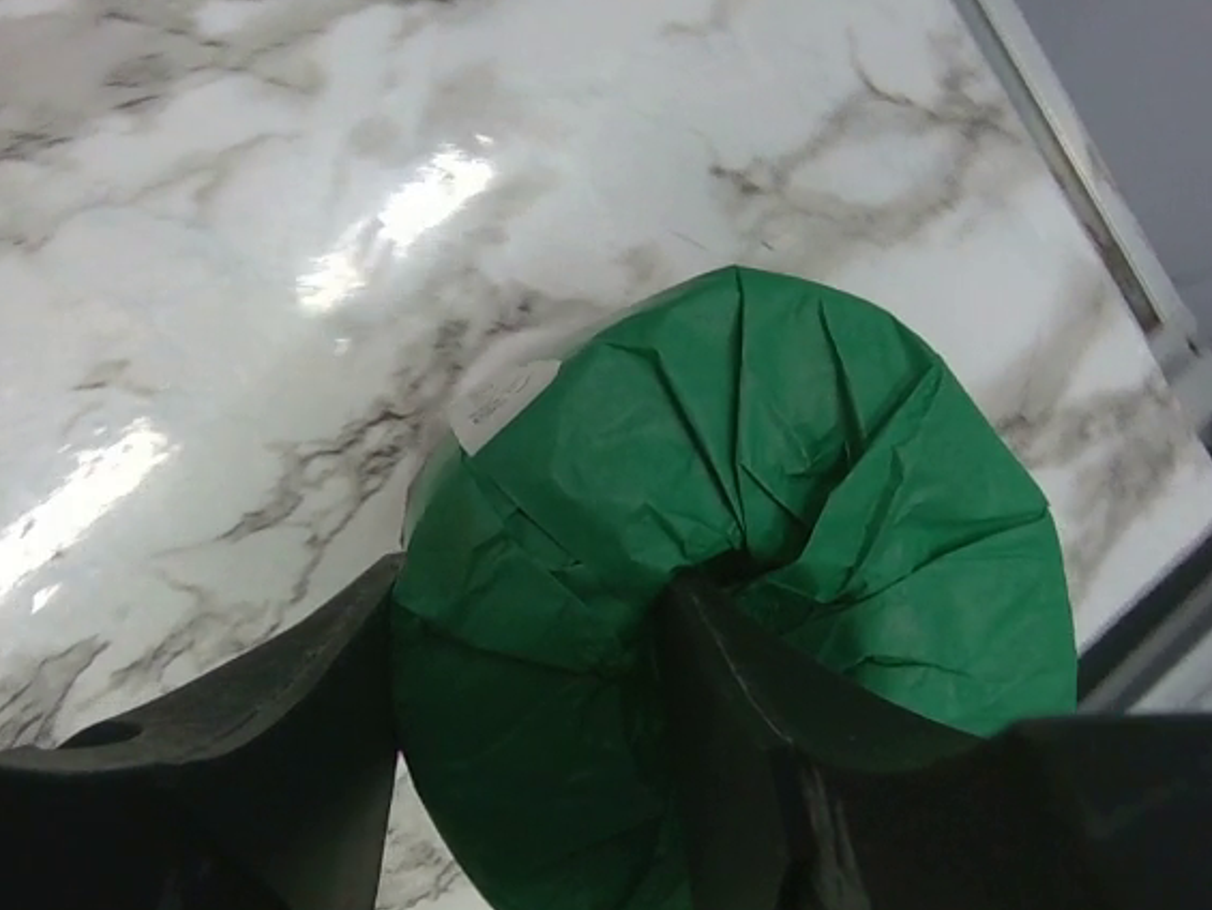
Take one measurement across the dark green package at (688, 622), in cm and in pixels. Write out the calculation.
Real size ≈ 10.3 cm
Edge pixels: (427, 805), (981, 418)
Size in pixels = √((981 − 427)² + (805 − 418)²) = 676 px
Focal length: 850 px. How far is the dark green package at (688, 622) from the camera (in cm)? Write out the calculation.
Depth = focal length × real size / size in pixels = 850 × 10.3 / 676 = 13.0 cm
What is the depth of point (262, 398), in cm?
21.5
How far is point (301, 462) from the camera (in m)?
0.219
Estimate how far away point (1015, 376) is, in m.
0.262
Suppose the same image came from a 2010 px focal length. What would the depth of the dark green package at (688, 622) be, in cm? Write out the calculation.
Depth = focal length × real size / size in pixels = 2010 × 10.3 / 676 = 30.6 cm
